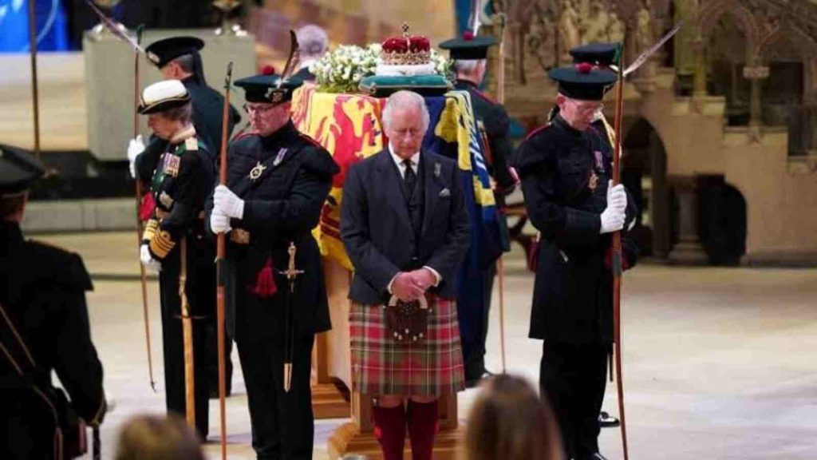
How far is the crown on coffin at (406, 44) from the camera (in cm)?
1879.7
